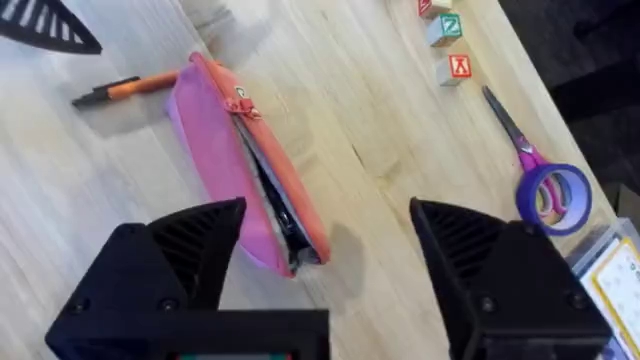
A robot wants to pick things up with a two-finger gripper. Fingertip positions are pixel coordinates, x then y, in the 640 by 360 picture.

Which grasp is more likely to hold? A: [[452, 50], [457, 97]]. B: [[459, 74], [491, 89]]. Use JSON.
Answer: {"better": "A", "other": "finger_hits_object"}

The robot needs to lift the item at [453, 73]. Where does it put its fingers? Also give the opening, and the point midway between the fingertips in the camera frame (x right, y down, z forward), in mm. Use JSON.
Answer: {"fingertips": [[430, 68], [463, 84]], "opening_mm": 52, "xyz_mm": [161, -129, 479]}

